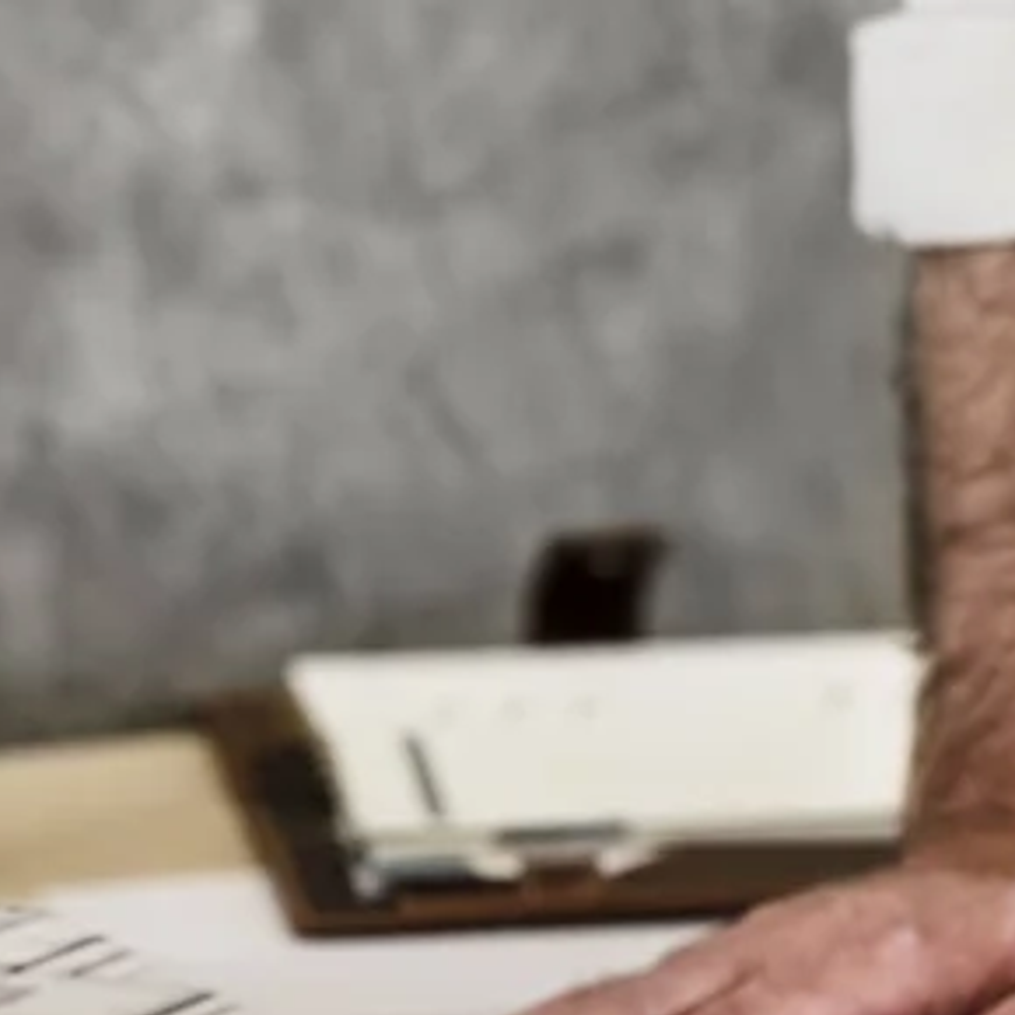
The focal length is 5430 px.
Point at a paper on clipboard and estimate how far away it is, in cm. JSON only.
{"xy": [617, 740], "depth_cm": 148.4}
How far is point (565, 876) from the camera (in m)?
1.386
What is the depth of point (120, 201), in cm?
155.3
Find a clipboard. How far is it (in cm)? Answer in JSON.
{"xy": [568, 890], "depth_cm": 137.4}
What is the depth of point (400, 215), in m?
1.599
